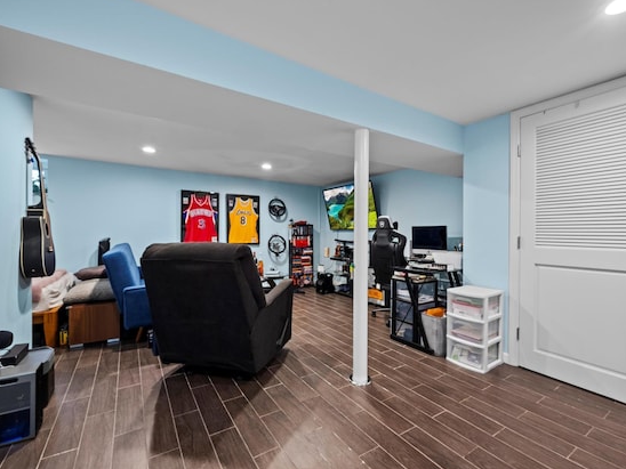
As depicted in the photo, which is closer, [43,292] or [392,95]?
[392,95]

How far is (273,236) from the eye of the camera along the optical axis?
6.42 metres

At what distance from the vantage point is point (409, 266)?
3.61 meters

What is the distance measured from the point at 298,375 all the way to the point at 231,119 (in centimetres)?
222

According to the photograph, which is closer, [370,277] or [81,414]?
[81,414]

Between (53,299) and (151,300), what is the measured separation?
5.64 ft

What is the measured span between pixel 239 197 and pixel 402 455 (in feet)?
17.3

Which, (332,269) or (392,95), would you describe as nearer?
(392,95)

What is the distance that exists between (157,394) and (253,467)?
1152 millimetres

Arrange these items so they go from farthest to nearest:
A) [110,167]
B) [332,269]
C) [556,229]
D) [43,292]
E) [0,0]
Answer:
[332,269] > [110,167] > [43,292] > [556,229] > [0,0]

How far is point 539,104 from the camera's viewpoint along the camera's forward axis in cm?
246

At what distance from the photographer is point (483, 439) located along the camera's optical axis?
1701 mm

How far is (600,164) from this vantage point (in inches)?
84.9

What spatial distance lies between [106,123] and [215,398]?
9.74 feet

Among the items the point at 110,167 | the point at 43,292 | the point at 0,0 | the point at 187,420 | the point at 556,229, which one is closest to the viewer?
the point at 0,0

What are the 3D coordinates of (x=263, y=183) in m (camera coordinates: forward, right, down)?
(6.30, -1.08, -1.14)

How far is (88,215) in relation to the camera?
184 inches

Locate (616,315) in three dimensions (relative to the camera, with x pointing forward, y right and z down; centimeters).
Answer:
(209, 230, 61)

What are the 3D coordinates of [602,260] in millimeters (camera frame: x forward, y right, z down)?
(2144, 2260, 203)

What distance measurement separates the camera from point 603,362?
214 centimetres

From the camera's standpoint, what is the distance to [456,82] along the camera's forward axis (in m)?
2.19

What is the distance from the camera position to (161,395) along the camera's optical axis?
2255 mm

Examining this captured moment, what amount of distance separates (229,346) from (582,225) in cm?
304
